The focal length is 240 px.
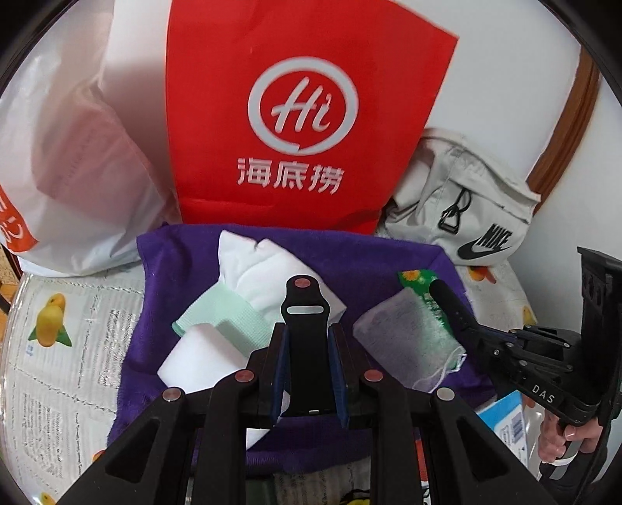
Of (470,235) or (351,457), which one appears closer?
(351,457)

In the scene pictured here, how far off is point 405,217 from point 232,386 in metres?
0.296

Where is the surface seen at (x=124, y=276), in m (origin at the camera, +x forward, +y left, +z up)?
(0.196, 0.191, -0.007)

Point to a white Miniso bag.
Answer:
(70, 155)

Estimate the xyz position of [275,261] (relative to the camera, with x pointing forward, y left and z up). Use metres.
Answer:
(0.188, 0.026, 0.007)

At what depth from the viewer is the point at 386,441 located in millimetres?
46

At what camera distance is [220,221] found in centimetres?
23.5

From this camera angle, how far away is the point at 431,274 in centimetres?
26.9

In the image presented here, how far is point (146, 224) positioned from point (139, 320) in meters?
0.103

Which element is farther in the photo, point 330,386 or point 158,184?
point 158,184

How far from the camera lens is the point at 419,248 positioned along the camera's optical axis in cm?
27.7

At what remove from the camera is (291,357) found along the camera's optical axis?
0.376 feet

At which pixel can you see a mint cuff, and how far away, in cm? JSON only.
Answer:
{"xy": [228, 316], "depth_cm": 17.4}

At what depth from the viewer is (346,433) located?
0.520 ft

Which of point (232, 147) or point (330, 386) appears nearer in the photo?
point (330, 386)

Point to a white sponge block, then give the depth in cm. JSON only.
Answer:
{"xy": [198, 359], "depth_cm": 12.9}

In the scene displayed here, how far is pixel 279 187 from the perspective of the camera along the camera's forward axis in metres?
0.211

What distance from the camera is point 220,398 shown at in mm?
62

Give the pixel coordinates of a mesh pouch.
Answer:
(404, 346)

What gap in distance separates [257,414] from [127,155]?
0.222 metres

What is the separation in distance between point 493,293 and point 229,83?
463 millimetres

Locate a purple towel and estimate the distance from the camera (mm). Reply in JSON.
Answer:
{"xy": [373, 260], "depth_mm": 270}

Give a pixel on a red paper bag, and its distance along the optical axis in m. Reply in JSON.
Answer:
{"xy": [303, 117], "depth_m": 0.158}
